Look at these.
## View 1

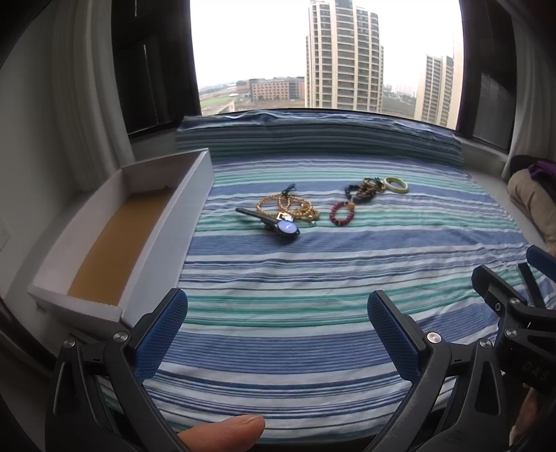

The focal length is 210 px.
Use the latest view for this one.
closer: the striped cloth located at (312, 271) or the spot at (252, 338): The spot at (252, 338)
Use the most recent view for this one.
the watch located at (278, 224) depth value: 396 mm
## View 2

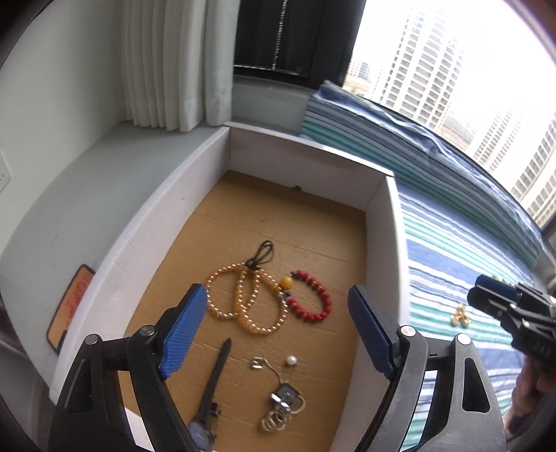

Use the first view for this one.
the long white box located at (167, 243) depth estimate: 315 mm
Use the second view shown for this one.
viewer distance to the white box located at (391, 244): 251 mm
